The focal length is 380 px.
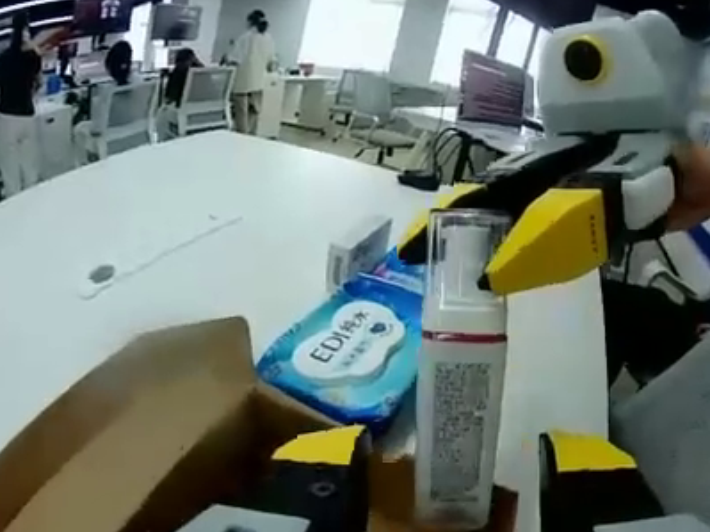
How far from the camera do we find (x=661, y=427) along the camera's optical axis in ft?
0.73

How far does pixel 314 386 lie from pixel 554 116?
240 millimetres

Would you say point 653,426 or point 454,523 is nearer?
point 454,523

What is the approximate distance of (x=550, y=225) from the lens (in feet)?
0.32

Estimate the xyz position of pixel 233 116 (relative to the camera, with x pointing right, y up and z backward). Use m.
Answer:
(-1.238, 1.387, -3.300)

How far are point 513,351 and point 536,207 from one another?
307 mm

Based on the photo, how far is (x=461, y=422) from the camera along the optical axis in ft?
0.34

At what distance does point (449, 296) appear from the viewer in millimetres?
112

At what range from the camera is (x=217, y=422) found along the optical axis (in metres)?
0.18

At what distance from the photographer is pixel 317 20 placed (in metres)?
4.35

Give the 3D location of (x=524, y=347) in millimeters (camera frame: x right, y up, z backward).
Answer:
(182, -92, -375)

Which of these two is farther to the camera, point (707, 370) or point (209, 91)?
point (209, 91)

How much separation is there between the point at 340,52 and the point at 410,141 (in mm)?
2463

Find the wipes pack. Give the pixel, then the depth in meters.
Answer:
[338,351], 0.299 meters

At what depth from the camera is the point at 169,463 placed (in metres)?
0.15

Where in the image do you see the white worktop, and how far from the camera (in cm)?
(137, 249), 48.1 cm

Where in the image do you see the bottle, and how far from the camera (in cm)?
[458, 374], 10.6 cm

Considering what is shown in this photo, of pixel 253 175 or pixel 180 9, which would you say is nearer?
pixel 253 175

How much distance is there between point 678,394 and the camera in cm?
22.2

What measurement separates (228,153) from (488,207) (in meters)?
0.90
